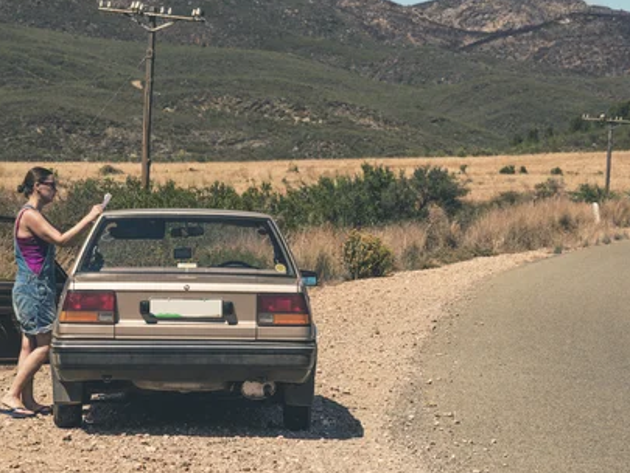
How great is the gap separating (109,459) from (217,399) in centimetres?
222

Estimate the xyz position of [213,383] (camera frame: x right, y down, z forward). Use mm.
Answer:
(-685, 997, 7882)

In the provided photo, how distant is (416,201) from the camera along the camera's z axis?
3178 centimetres

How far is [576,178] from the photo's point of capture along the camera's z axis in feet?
235

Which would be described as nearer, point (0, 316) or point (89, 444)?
point (89, 444)

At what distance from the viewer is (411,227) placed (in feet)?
88.4

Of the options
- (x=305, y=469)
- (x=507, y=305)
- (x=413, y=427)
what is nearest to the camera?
(x=305, y=469)

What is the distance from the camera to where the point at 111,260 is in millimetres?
10600

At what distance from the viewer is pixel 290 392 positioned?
27.2ft

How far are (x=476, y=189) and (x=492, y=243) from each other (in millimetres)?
31704

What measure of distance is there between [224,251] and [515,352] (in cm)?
415

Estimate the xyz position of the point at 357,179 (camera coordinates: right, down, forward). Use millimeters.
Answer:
(1099, -1485, 30371)

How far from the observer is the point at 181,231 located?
345 inches

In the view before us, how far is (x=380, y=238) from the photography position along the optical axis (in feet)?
76.7

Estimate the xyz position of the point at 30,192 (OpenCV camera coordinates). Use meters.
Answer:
(-2.13, -0.33, 8.77)

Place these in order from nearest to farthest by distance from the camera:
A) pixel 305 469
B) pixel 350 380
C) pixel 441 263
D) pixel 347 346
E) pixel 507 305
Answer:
pixel 305 469 < pixel 350 380 < pixel 347 346 < pixel 507 305 < pixel 441 263

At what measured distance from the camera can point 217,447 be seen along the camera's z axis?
25.8 ft

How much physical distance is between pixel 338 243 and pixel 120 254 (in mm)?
9875

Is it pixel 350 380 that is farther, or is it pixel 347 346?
pixel 347 346

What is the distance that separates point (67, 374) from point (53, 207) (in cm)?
1691

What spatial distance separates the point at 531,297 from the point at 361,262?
443cm

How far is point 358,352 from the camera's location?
1277cm
